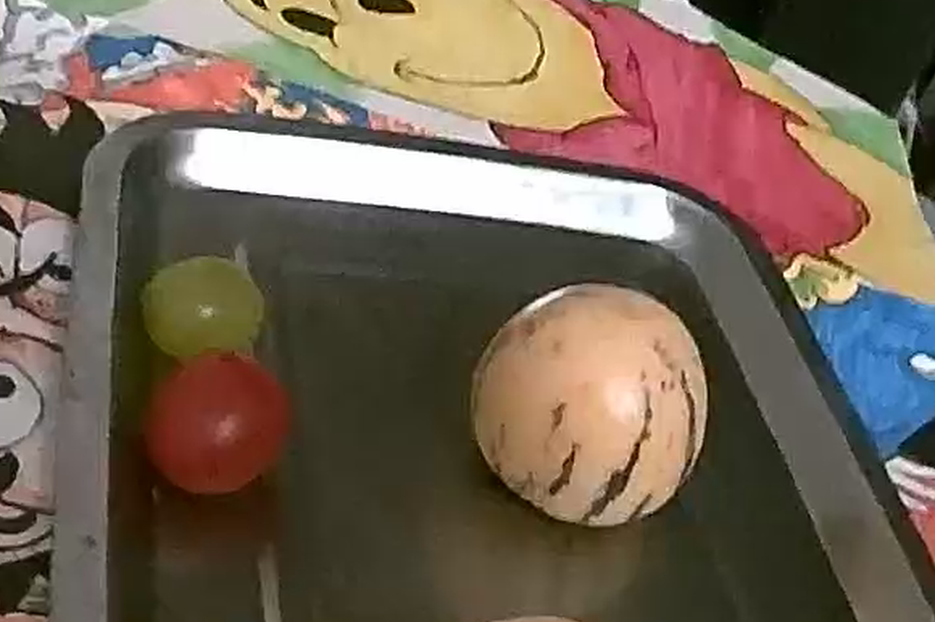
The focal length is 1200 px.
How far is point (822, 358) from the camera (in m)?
0.337
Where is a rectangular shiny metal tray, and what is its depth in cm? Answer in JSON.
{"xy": [785, 605], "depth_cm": 28.2}
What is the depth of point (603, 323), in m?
0.257
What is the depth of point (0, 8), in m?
0.352
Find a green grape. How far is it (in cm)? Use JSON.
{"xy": [203, 306], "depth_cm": 26.4}
